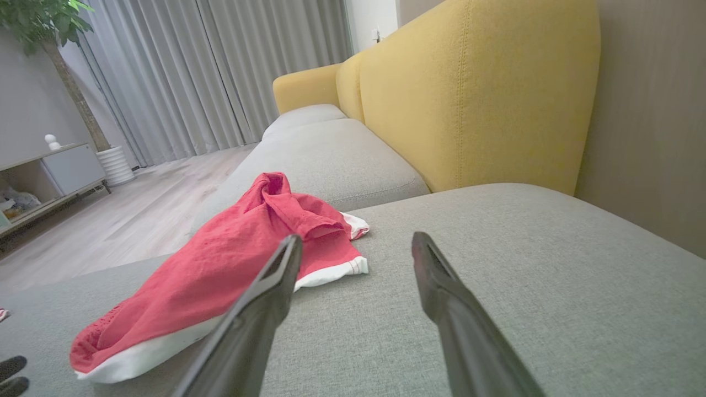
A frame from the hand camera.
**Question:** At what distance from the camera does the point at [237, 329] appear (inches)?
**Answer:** roughly 2.6 inches

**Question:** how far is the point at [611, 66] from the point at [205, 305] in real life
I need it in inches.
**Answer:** roughly 29.2 inches

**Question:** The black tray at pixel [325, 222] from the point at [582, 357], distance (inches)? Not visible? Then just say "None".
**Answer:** None

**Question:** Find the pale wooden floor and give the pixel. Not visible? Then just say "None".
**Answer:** [138, 209]

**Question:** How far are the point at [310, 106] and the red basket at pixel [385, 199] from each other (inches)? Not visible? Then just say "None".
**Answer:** None

